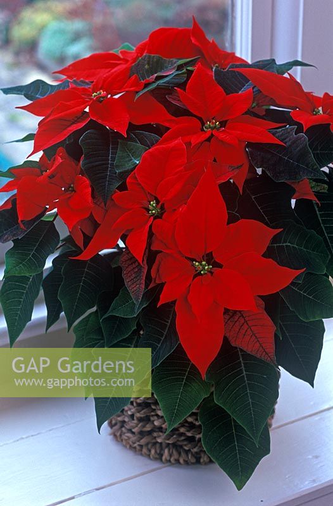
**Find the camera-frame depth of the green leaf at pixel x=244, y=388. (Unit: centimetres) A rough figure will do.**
Roughly 93 centimetres.

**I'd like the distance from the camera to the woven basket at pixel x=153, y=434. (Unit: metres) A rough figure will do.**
Roughly 1.05 metres.

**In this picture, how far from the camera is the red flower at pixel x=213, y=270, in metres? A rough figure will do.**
Roughly 0.86 metres.

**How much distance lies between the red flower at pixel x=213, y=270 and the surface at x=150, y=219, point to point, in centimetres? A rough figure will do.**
Roughly 7 centimetres.

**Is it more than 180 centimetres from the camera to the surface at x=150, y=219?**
Nope.

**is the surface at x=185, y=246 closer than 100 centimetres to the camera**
Yep.

